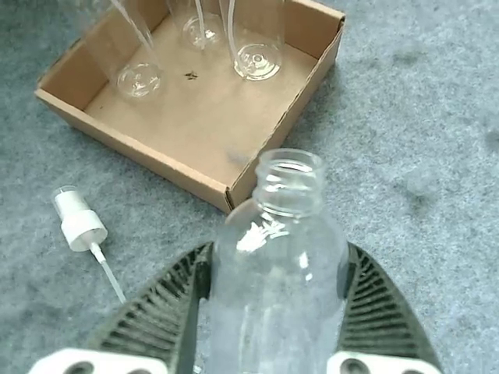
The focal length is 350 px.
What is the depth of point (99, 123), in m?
0.216
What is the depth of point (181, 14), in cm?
28.3
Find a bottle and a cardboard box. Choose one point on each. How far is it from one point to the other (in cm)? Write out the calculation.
Bottle: pixel (281, 253), depth ≈ 10.5 cm
Cardboard box: pixel (201, 138), depth ≈ 25.3 cm
Gap across the image ≈ 7.3 cm
Depth gap = 25.3 - 10.5 = 14.8 cm
Total distance = √(gap across the image² + depth gap²) = √(7.3² + 14.8²) = 16.5 cm
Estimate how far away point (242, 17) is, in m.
0.237
